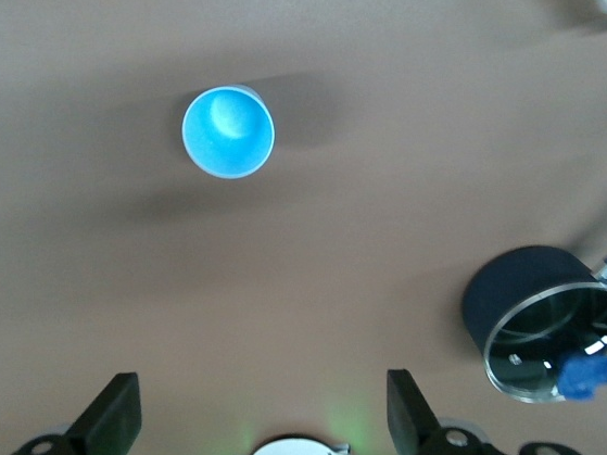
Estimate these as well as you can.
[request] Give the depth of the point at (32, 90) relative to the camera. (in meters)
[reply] 0.402 m.
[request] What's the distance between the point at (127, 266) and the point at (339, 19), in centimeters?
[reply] 36.0 cm.
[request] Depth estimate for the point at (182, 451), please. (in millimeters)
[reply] 659 mm.
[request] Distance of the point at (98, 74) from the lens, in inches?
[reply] 15.7 in.
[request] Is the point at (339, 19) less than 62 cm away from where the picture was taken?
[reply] Yes.
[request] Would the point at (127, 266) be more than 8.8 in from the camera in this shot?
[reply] Yes.
